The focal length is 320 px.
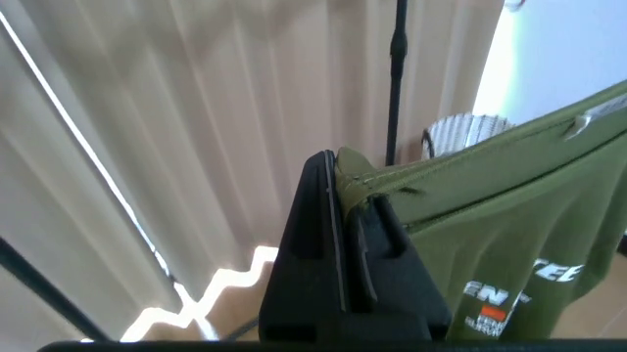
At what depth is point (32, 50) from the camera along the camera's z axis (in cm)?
52.4

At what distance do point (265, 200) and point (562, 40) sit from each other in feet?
3.623

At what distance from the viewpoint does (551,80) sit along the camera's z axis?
1109 millimetres

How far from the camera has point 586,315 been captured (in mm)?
928

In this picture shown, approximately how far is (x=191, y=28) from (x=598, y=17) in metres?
1.162

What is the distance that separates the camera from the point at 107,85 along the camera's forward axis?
63.2 centimetres

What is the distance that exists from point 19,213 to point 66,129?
223mm

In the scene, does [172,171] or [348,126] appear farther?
[348,126]

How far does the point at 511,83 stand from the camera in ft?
3.977

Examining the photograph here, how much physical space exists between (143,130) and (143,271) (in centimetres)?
42.5

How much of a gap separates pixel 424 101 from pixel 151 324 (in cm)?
122.0

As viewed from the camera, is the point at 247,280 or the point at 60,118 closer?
the point at 60,118

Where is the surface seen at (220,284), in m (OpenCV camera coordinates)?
(-0.315, 0.393, 1.110)

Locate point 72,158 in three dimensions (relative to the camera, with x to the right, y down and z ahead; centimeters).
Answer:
(-48.6, -2.7, 64.5)

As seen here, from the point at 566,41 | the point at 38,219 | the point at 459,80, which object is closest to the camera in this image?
the point at 38,219

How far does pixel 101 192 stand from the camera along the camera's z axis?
2.316 ft

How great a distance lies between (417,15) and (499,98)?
0.573 metres

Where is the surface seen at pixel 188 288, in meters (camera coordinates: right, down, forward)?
(-0.391, 0.375, 1.012)

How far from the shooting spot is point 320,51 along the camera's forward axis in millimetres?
821

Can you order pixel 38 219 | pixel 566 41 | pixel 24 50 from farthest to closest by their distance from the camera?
pixel 566 41 → pixel 38 219 → pixel 24 50

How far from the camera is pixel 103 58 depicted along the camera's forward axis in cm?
60.6

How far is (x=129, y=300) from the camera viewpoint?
0.972 m
